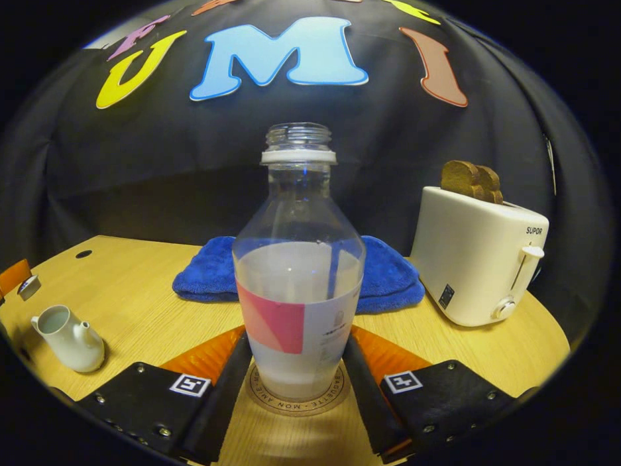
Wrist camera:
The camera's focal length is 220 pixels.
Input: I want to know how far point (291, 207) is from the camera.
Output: Maybe 85 millimetres.
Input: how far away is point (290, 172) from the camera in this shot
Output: I'd estimate 82 millimetres.
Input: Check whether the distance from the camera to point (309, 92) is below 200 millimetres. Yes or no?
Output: No.
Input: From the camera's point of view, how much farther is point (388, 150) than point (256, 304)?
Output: Point (388, 150) is 275 millimetres farther back.
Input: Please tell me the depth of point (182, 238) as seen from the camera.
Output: Looks like 447 millimetres.
